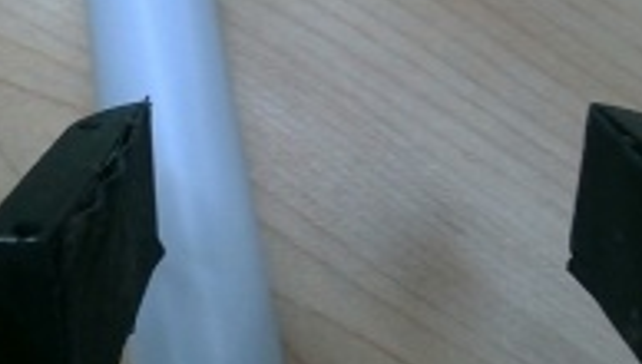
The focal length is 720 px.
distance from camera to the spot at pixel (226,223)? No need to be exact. Roughly 5 inches.
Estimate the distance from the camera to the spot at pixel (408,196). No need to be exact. Roughly 6 inches.
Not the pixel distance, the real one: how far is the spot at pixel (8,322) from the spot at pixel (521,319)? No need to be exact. Roughly 4 inches.
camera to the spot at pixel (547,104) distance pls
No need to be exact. Roughly 6 inches.
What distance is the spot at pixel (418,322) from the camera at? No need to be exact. Roughly 6 inches.
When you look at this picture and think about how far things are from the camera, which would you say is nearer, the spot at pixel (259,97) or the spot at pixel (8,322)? The spot at pixel (8,322).
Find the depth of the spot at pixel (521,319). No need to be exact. Roughly 6 inches.
